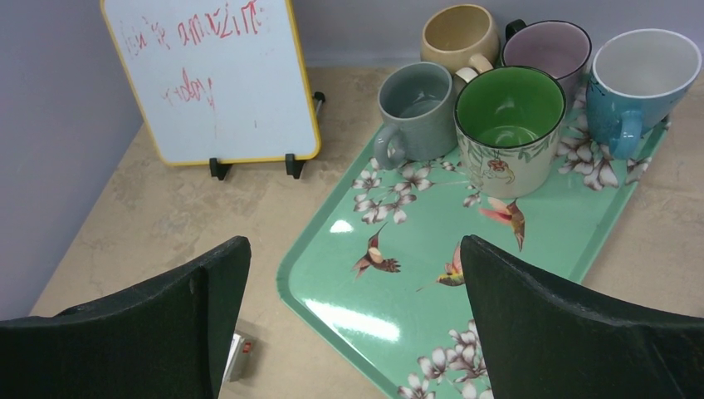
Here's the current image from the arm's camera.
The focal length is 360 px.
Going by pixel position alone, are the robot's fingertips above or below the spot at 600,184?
Below.
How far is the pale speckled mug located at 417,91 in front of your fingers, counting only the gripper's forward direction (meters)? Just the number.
0.33
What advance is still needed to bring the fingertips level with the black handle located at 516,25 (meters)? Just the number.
0.36
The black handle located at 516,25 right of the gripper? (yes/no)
Yes.
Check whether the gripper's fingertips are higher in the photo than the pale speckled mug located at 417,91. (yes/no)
No.
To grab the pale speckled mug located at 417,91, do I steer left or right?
right
